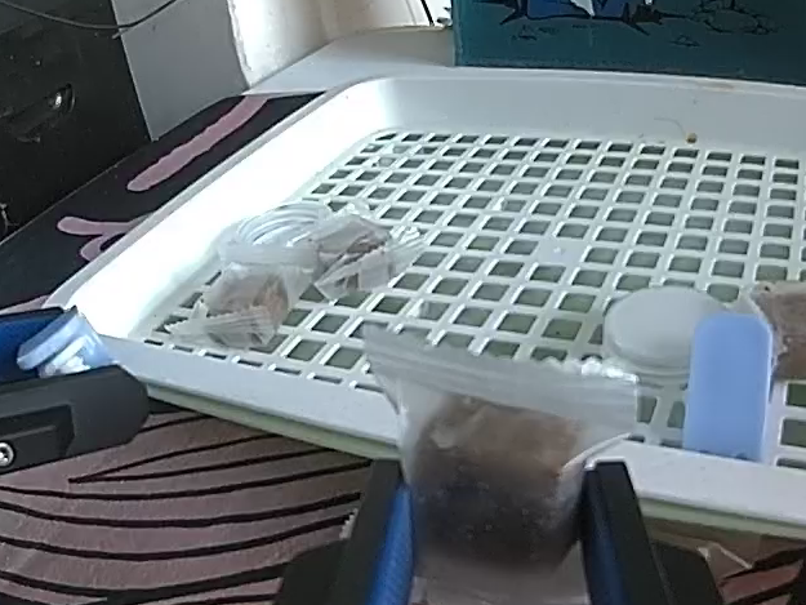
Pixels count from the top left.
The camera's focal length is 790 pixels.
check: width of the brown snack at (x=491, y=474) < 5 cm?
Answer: Yes
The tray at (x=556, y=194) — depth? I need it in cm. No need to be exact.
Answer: 34 cm
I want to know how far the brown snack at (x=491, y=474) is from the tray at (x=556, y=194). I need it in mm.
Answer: 235 mm
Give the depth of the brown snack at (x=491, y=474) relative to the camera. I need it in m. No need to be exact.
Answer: 0.11 m
